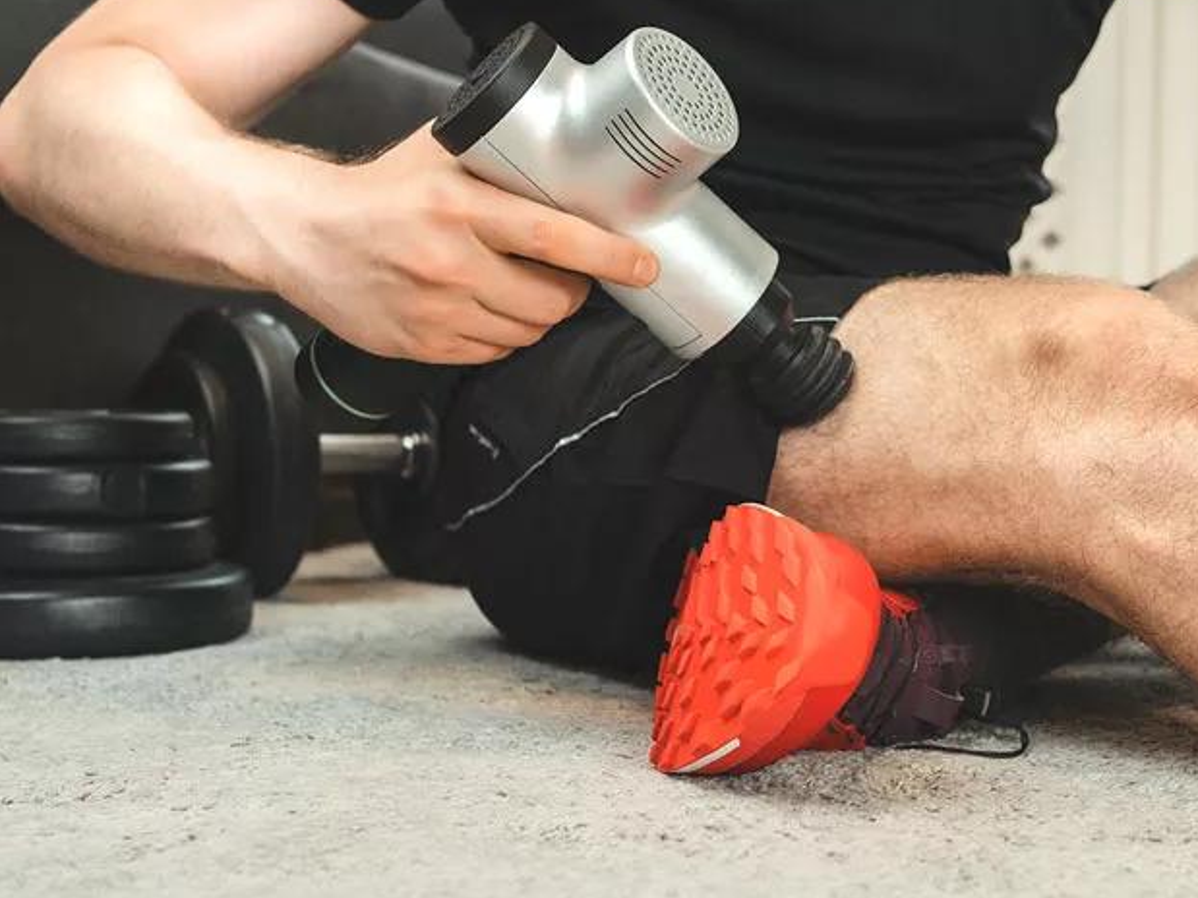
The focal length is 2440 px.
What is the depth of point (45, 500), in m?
1.45
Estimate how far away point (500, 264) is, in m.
1.05
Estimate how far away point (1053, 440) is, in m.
1.11
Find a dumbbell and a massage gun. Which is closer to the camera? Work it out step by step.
Dumbbell: pixel (293, 453), depth: about 161.1 cm
Massage gun: pixel (628, 190), depth: about 103.0 cm
Comparison: 103.0 < 161.1
Closer: massage gun
